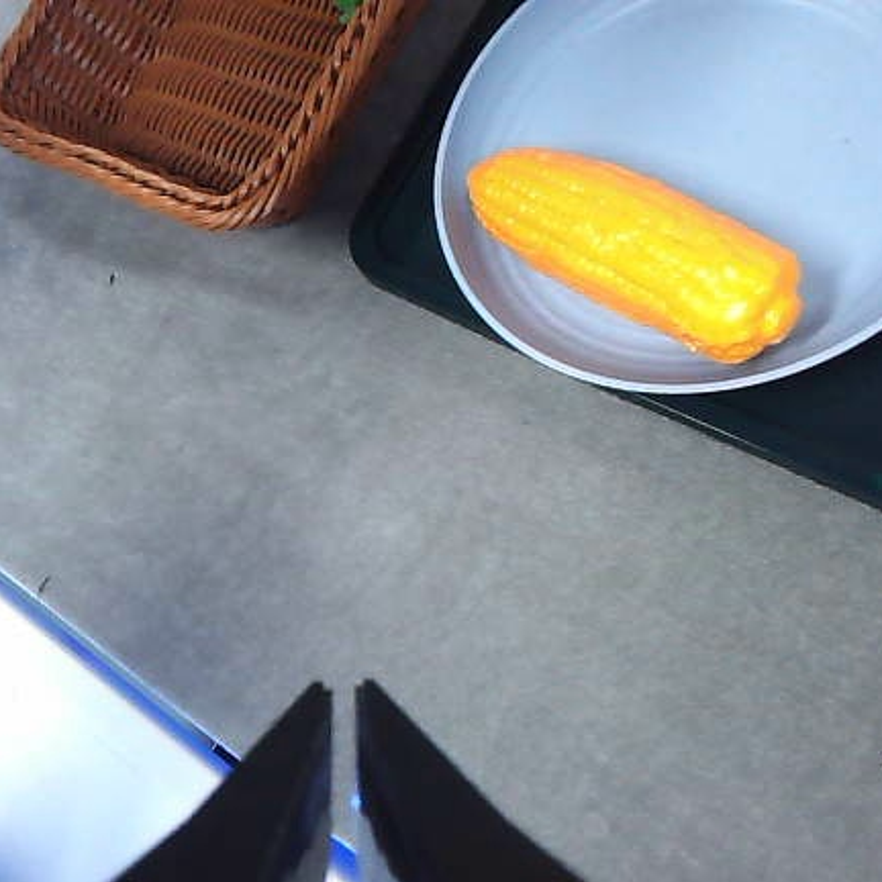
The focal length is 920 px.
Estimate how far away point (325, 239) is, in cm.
42.7
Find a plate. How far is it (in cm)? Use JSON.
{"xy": [809, 117], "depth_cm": 34.5}
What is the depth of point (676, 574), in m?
0.327
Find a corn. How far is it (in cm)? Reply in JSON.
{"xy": [664, 260], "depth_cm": 31.1}
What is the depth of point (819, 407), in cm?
31.9
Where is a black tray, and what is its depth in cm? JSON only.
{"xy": [874, 423], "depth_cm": 31.1}
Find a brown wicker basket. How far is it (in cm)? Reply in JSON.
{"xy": [197, 107], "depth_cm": 46.6}
